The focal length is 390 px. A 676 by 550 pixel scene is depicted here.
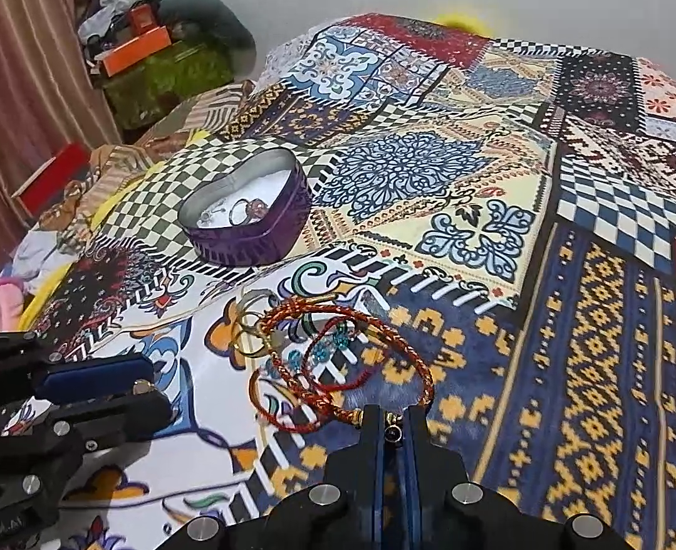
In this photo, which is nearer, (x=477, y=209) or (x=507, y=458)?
(x=507, y=458)

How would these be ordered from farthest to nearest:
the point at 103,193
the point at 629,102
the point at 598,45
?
the point at 598,45 → the point at 103,193 → the point at 629,102

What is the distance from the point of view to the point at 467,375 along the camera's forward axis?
0.440ft

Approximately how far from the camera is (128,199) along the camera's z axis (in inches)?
14.73

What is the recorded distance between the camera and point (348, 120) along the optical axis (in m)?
0.463

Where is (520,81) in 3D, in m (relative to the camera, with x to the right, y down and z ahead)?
(0.284, -0.327, 0.527)

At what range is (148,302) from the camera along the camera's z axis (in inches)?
10.06

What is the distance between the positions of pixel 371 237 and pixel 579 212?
4.77 inches

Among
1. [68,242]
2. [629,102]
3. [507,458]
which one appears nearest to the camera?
[507,458]

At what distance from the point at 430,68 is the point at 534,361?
1.769ft

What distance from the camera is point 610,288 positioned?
16.4cm

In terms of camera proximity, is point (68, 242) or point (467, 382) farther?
point (68, 242)

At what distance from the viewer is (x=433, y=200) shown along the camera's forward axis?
0.223 m

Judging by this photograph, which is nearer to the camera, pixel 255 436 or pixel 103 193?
pixel 255 436

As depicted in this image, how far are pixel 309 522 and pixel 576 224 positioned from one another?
0.200m

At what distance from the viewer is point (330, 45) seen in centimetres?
52.7

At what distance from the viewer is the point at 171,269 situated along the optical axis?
0.284 m

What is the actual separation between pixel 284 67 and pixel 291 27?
3.510ft

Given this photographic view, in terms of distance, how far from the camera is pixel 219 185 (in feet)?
0.965

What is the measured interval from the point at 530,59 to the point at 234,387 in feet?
2.356

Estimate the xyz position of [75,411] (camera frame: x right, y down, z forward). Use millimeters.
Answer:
(-101, 47, 115)

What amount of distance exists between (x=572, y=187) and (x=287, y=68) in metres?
0.495

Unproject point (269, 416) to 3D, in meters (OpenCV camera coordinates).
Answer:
(-0.026, 0.051, 0.135)
